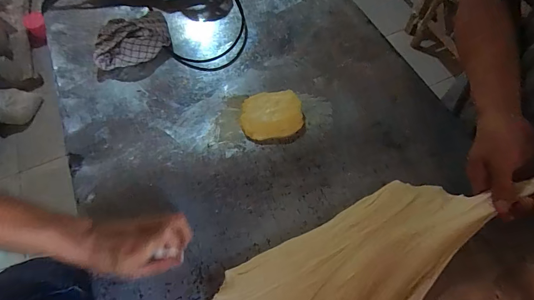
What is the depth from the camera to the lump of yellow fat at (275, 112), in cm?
55.6
